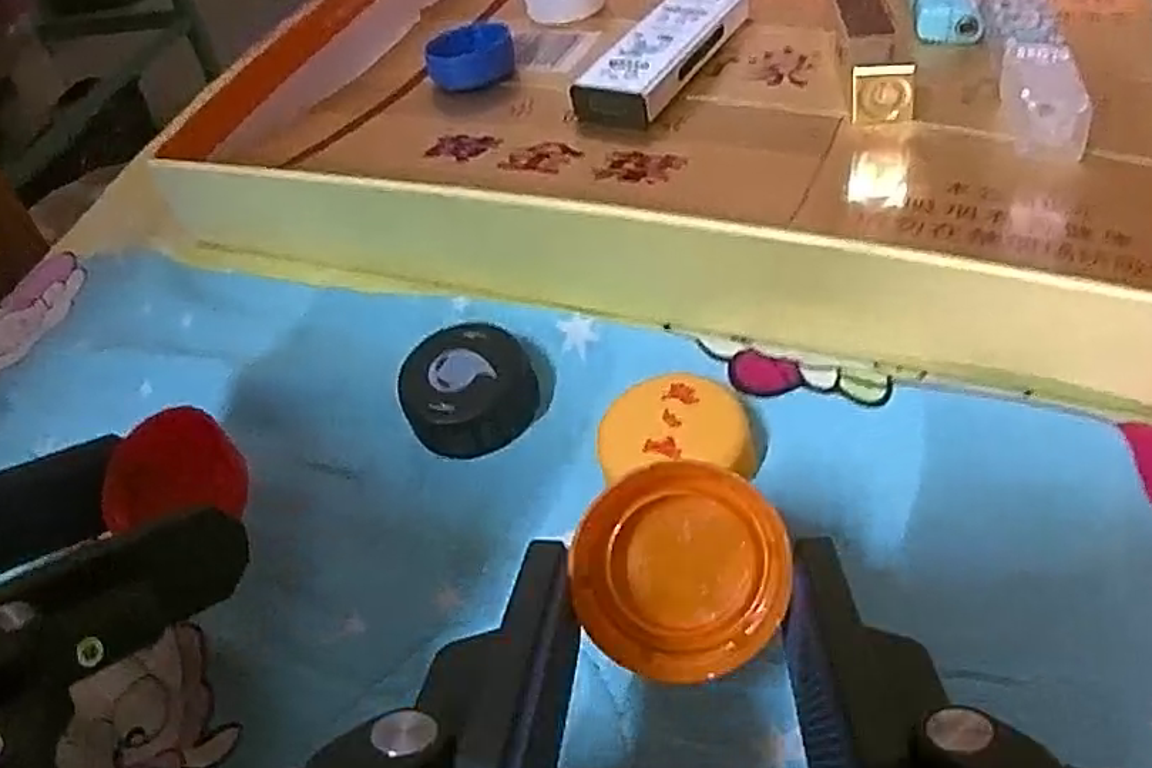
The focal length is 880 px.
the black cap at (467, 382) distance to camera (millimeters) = 181
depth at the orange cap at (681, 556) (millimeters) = 119
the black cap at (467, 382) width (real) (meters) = 0.030
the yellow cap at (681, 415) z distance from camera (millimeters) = 168
